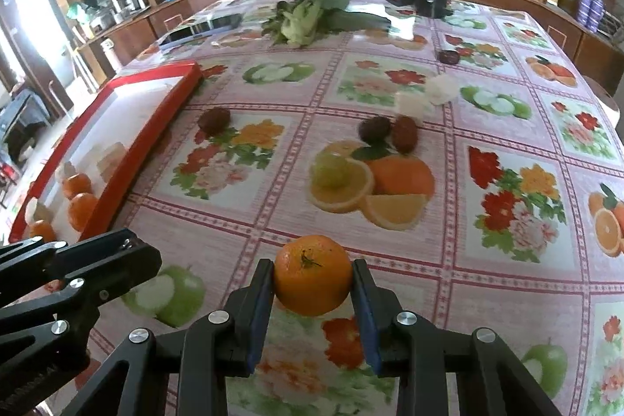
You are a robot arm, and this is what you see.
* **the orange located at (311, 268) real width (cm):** 3
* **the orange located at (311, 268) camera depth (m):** 0.10
